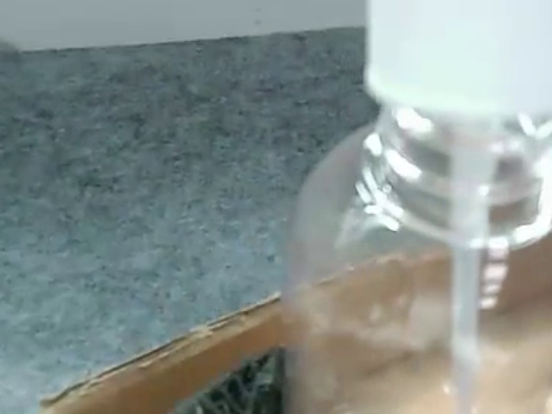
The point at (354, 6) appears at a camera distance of 29.2cm.
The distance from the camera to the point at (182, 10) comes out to 28.7cm.
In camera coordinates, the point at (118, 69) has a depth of 27.6cm.
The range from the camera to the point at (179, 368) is 12.5cm.
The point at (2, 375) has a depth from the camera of 17.1cm.
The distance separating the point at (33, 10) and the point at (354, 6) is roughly 13.6cm.
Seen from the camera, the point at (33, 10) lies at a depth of 28.3cm.
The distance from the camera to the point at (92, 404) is 11.9cm.
